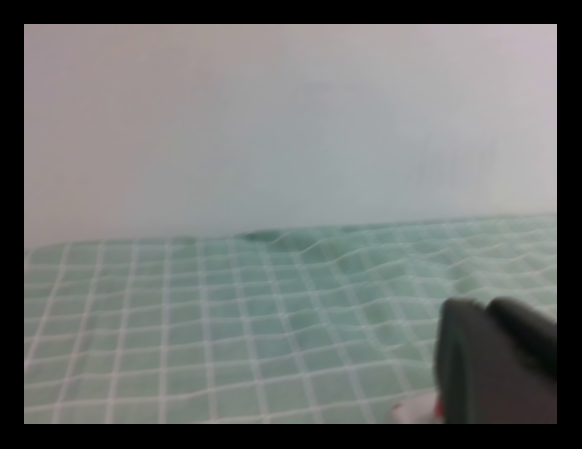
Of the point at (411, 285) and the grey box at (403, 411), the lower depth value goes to the grey box at (403, 411).
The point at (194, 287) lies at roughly 68.0 cm from the camera.
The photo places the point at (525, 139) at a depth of 84.7 cm.
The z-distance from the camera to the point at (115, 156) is 73.1 cm.
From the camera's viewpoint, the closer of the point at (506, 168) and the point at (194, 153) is the point at (194, 153).
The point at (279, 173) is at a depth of 78.9 cm.
